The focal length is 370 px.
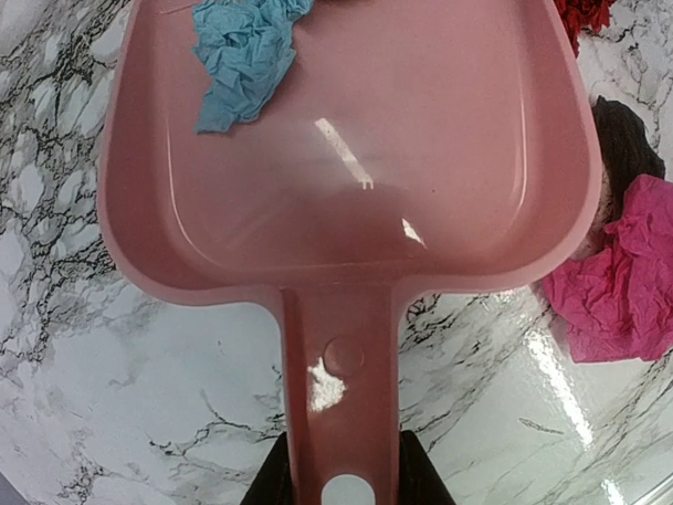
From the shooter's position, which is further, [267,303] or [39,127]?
[39,127]

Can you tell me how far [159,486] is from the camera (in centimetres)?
17.3

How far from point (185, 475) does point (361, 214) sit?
0.17 metres

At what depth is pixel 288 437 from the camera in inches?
3.08

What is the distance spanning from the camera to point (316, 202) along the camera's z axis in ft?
0.38

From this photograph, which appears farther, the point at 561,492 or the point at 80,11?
the point at 561,492

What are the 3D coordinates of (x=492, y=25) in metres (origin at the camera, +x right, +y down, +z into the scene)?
(0.052, -0.077, 0.103)

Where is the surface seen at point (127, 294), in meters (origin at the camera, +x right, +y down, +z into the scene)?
(-0.091, 0.018, 0.145)

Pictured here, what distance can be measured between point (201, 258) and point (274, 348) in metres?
0.05

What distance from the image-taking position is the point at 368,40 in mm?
109

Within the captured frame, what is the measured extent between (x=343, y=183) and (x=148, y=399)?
0.14 m

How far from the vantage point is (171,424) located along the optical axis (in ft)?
0.52

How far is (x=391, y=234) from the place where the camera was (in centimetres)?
11.4

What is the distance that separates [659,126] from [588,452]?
6.16 inches

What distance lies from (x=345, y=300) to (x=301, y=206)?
4.4 cm

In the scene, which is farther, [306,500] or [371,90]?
[371,90]

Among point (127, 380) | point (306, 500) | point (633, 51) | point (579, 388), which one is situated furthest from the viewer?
point (127, 380)

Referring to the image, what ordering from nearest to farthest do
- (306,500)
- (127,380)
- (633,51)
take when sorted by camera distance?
1. (306,500)
2. (633,51)
3. (127,380)

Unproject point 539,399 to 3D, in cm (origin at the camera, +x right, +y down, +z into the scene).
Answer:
(8.7, 6.3, 13.6)

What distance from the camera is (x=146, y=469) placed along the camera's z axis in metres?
0.17

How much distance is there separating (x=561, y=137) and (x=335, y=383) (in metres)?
0.09

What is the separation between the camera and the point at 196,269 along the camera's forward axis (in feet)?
0.37

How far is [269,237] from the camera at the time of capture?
0.12 m
